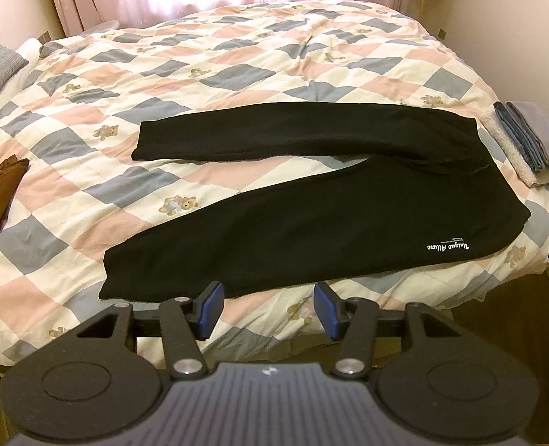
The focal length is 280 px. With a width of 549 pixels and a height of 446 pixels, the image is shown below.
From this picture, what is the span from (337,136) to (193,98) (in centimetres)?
40.6

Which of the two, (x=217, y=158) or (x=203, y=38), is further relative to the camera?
(x=203, y=38)

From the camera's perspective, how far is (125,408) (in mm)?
41

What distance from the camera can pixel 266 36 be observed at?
0.866m

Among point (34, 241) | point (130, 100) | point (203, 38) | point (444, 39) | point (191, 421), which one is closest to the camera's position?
point (191, 421)

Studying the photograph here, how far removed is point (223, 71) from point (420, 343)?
2.809 feet

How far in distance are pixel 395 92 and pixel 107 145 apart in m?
0.808

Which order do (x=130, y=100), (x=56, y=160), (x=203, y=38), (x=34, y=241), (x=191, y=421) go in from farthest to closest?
(x=203, y=38), (x=130, y=100), (x=56, y=160), (x=34, y=241), (x=191, y=421)

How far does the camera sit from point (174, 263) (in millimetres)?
431

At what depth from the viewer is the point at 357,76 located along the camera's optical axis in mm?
720

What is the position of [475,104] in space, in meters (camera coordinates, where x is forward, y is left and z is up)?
(0.676, -0.674, 0.393)

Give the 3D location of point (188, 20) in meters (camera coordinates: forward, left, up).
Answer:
(0.999, 0.406, 0.956)

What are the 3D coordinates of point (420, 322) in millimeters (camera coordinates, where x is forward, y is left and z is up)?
(77, -48, -33)

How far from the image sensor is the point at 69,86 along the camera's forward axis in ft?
2.229

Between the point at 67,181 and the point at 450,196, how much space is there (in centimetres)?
82.6

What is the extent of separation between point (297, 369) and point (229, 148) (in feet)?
1.787

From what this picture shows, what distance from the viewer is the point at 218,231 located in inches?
18.07

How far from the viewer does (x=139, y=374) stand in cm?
5.3

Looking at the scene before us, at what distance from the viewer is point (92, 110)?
626 mm

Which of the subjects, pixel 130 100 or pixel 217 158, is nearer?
pixel 217 158

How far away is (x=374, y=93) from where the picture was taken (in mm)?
677

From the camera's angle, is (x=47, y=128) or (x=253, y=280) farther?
(x=47, y=128)

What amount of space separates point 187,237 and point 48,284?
0.311 meters
